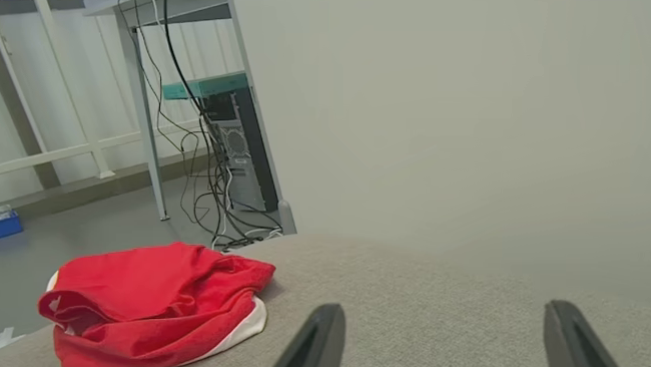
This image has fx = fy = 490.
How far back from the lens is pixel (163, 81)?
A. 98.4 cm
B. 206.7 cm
B. 206.7 cm
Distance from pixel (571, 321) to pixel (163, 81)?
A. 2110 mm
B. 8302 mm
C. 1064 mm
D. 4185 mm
A. 2110 mm
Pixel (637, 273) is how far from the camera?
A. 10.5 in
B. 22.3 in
B. 22.3 in
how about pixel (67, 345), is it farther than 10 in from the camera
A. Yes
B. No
A. Yes
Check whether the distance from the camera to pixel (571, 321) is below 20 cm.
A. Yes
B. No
A. Yes
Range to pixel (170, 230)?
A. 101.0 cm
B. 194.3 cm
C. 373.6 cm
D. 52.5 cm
B. 194.3 cm
